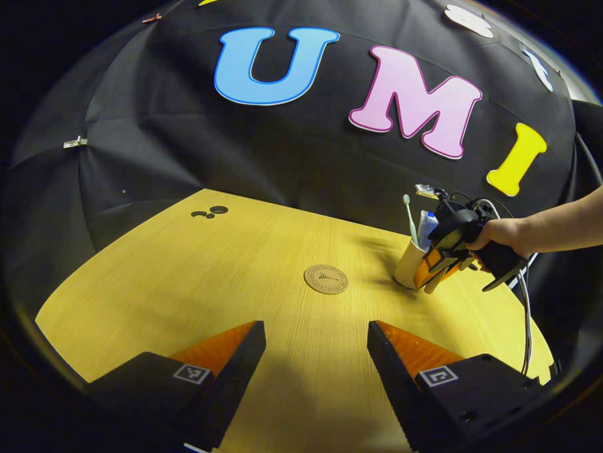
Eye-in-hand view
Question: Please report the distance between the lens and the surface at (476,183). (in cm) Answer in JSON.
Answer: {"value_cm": 51.5}

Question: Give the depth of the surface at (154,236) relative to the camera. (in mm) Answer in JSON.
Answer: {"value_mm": 403}

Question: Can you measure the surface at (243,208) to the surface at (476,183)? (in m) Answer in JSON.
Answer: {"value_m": 0.757}

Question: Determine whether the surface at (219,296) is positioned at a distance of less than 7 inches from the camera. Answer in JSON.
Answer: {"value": false}

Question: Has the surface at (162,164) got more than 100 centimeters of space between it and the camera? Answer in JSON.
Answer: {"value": false}

